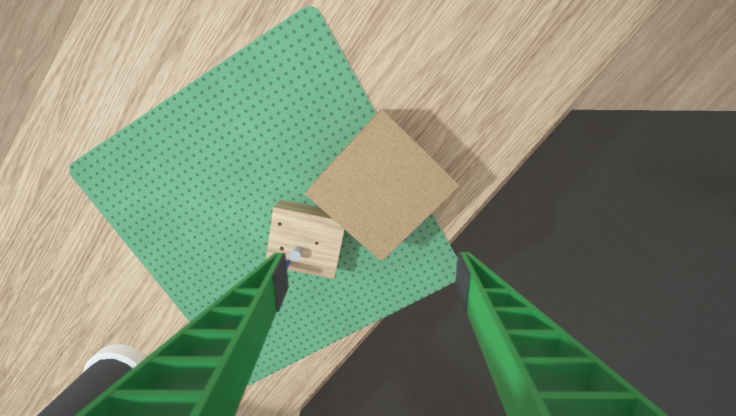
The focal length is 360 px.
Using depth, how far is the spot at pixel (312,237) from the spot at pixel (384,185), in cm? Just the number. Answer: 12.1
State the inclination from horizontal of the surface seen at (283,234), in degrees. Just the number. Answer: 0
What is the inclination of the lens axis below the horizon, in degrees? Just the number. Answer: 74
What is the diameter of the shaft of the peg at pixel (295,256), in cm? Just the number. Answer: 1.4
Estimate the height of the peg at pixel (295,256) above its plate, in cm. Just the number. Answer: 1.6
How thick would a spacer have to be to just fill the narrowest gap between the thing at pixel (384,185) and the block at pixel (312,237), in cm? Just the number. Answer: 0.4
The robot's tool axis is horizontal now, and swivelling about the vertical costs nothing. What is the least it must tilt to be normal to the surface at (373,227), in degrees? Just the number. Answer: 90
